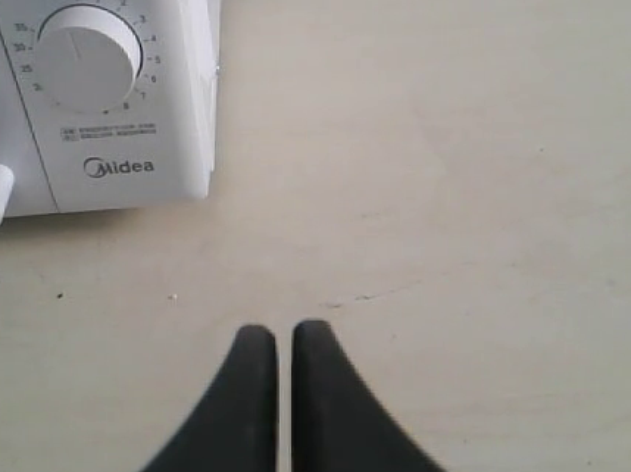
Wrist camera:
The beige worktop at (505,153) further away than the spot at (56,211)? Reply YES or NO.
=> YES
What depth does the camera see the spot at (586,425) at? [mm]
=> about 304 mm
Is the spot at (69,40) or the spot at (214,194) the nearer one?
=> the spot at (69,40)
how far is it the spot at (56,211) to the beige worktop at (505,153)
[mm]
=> about 264 mm
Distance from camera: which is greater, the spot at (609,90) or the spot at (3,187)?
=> the spot at (609,90)
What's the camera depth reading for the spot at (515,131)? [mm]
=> about 463 mm
